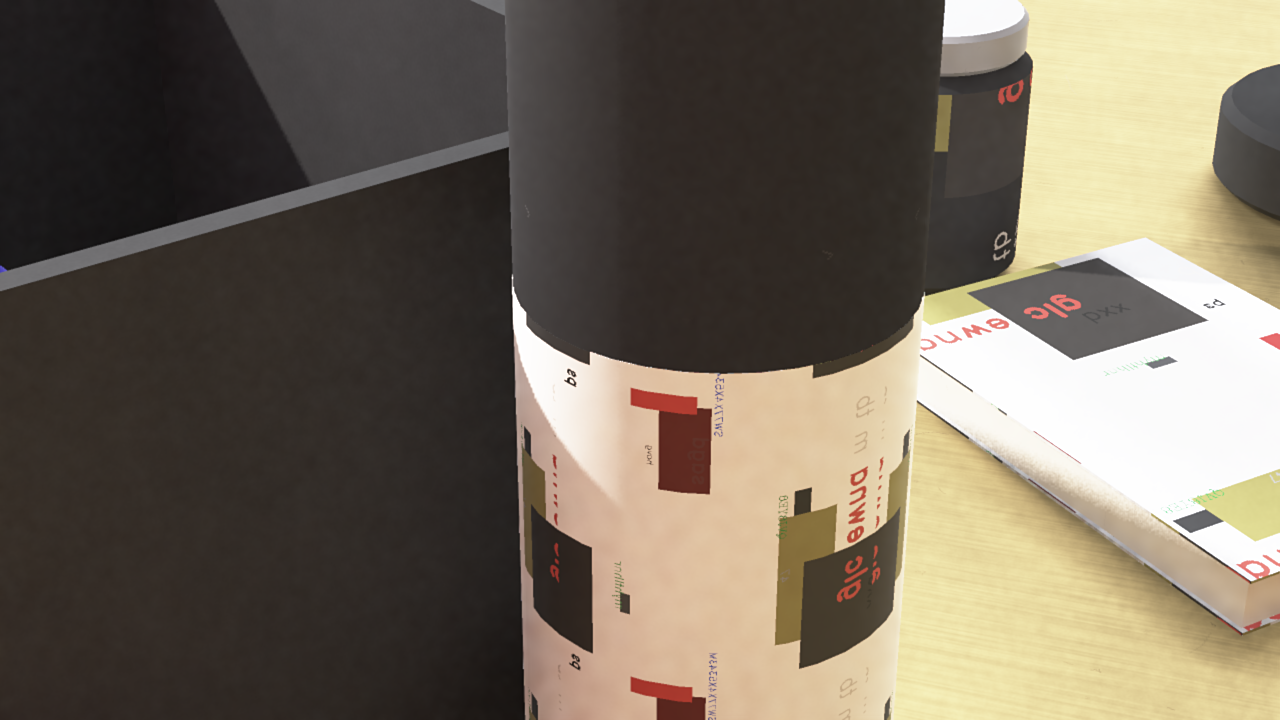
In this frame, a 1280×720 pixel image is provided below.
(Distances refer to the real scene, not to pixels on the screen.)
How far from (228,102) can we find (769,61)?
364 mm

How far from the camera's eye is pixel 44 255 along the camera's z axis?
74.0cm

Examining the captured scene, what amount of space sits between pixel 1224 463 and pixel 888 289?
26.7 centimetres

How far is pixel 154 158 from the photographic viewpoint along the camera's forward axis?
75.3 cm

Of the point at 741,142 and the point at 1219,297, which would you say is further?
the point at 1219,297

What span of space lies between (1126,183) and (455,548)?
18.40 inches

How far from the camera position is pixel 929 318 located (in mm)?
732

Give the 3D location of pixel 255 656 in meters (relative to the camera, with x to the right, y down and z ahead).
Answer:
(-0.089, 0.068, 0.483)

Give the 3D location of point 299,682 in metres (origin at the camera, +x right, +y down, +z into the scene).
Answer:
(-0.080, 0.076, 0.495)

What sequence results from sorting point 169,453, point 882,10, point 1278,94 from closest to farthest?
point 882,10 → point 169,453 → point 1278,94

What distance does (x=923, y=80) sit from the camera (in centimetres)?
40.5

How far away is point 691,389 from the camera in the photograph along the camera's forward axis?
412mm

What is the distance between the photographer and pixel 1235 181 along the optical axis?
2.835 ft

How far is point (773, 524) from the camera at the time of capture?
42.8 cm

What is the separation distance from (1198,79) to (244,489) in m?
0.660

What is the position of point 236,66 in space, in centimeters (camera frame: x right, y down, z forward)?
(-13.3, -9.7, 69.2)

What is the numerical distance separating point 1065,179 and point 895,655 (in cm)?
45.1

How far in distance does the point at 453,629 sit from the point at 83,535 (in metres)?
0.110

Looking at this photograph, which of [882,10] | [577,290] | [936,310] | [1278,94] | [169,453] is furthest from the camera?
[1278,94]

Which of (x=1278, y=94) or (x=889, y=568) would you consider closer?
(x=889, y=568)

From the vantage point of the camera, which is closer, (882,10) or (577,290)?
(882,10)

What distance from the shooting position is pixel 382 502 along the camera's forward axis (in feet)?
1.608

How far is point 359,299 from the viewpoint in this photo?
0.463m
